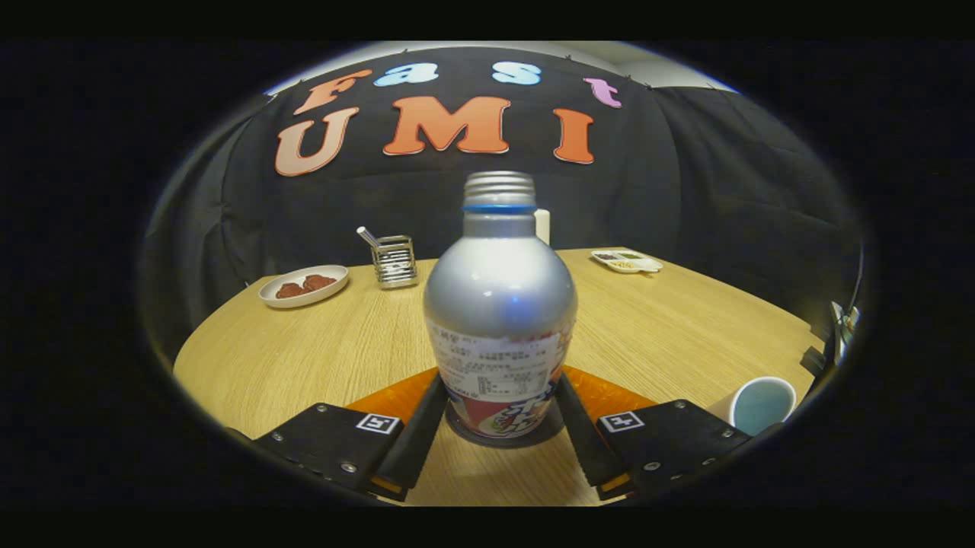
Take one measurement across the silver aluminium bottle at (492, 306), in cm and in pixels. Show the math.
Real size ≈ 5.8 cm
Opposite edges: (426, 319), (575, 291)
Size in the image = √((575 − 426)² + (319 − 291)²) = 152 px
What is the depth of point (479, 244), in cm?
9.0
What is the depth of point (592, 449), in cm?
6.2
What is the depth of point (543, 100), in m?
0.457
